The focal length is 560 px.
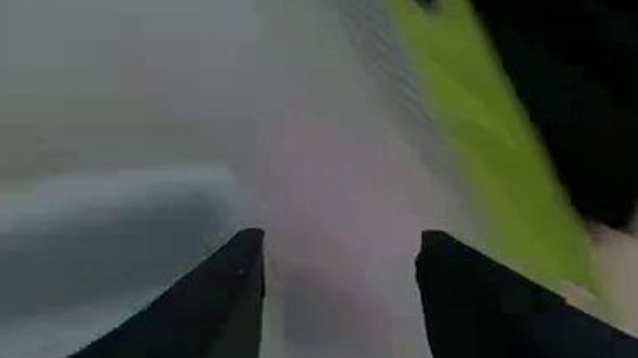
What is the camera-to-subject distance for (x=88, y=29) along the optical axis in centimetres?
20.8

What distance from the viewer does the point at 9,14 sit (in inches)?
8.08

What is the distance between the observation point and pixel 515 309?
7.4cm

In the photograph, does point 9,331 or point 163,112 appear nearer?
point 9,331

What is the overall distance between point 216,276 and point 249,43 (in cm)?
15.2

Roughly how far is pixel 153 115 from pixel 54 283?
7.0cm

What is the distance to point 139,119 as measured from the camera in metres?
0.199

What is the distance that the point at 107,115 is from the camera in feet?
0.648

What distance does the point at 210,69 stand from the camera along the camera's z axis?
210mm

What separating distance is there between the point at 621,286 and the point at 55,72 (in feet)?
0.745

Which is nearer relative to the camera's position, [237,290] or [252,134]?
[237,290]

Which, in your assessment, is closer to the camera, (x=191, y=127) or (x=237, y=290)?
(x=237, y=290)

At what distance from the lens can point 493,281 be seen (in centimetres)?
8.3

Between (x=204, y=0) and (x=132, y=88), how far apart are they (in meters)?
0.048

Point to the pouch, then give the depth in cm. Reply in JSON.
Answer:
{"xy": [26, 156], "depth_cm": 18.7}

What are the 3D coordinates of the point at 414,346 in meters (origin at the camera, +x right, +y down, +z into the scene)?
(0.031, 0.055, 0.188)

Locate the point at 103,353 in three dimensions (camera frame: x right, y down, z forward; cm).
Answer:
(-2.3, 1.9, 6.0)

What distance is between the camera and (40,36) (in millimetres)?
204
